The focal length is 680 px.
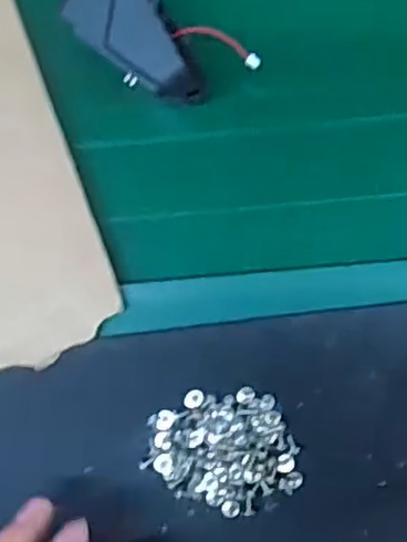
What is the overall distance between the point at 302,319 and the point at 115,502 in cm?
11.8

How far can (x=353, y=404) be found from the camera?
300mm

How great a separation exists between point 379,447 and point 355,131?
5.88 inches

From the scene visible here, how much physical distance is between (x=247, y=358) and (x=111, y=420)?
6.7cm

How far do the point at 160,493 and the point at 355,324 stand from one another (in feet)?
0.38

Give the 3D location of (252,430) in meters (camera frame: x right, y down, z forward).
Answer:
(0.022, 0.071, 0.297)

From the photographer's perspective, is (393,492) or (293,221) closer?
(393,492)

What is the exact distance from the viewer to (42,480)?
0.30m

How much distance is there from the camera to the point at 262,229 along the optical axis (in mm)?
323

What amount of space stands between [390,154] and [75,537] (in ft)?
0.73

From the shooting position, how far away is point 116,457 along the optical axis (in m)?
0.30

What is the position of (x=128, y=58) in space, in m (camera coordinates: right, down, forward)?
(-0.030, -0.085, 0.301)

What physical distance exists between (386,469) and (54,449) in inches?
5.91

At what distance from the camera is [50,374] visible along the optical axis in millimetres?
306

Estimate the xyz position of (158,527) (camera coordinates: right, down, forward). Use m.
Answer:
(-0.021, 0.117, 0.299)

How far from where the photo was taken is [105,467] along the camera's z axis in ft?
0.99

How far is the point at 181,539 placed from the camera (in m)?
0.30

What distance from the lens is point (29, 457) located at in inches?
11.93

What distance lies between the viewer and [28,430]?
30.4 centimetres
